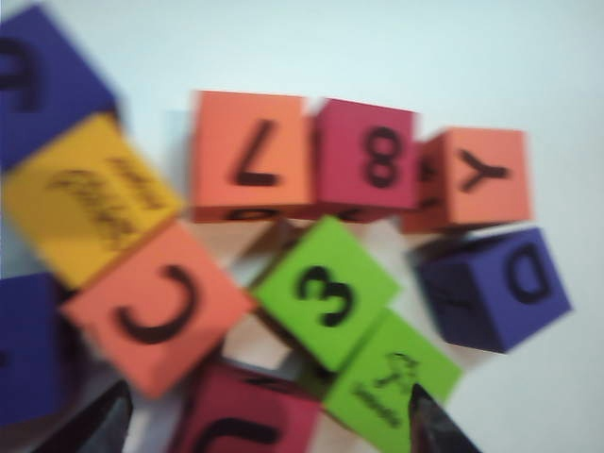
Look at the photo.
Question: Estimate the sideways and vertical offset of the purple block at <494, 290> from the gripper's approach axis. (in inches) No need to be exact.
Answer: right: 4 in / down: 2 in

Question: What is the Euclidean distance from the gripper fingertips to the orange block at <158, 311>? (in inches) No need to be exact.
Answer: 3 in

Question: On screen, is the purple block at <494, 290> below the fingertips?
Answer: no

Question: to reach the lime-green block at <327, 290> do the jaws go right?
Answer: yes

